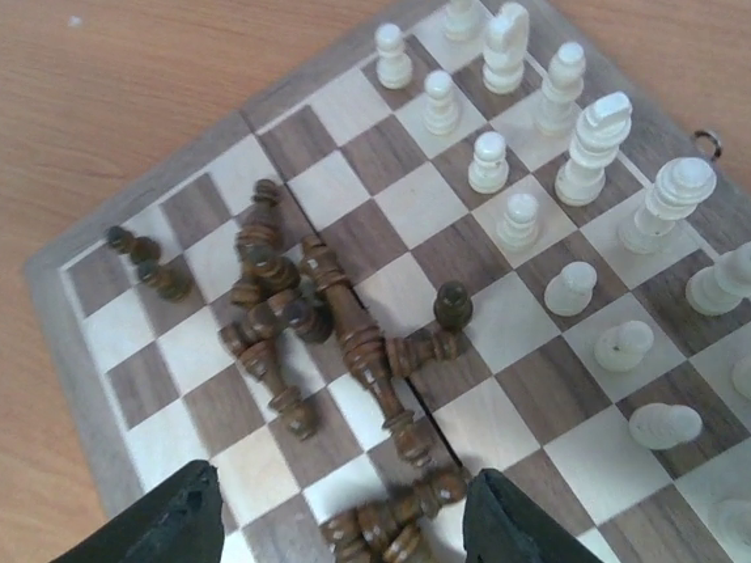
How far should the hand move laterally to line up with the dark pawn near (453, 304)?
3.7 centimetres to the right
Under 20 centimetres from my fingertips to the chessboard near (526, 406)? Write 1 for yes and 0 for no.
1
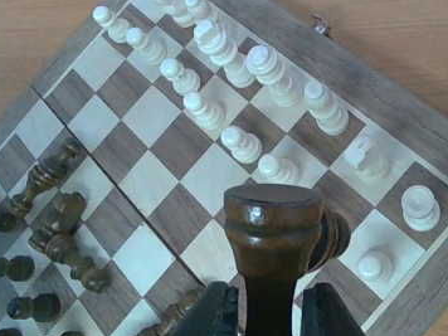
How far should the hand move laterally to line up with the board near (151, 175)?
7.1 centimetres to the left
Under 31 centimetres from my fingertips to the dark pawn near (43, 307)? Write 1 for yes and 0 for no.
1
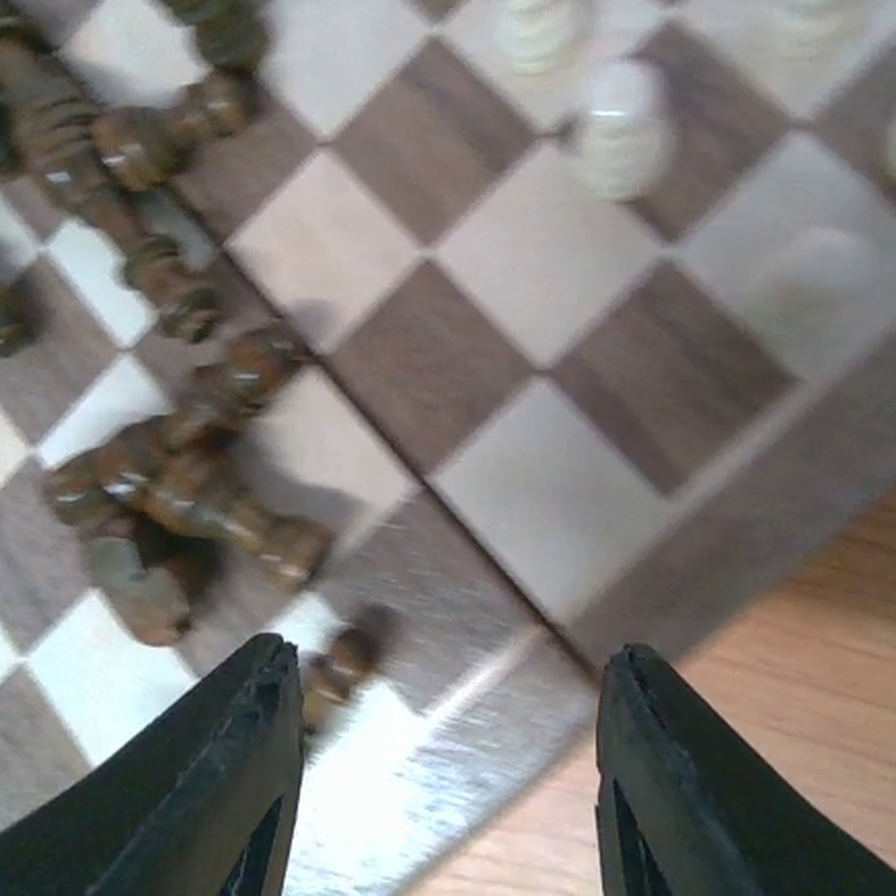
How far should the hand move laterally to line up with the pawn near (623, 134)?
2.4 centimetres to the right
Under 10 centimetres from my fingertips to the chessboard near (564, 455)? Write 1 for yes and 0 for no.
1
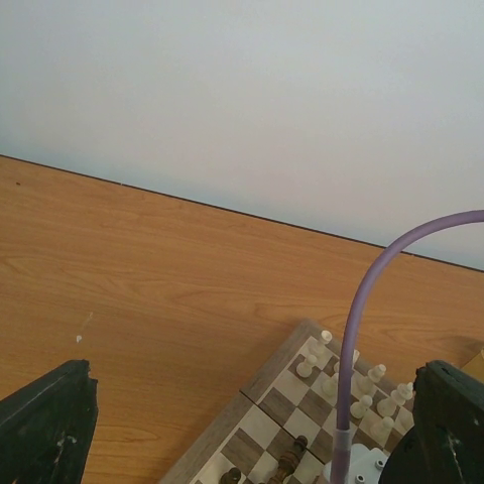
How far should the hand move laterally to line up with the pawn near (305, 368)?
5.4 centimetres to the right
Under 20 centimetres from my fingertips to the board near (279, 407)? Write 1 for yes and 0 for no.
0
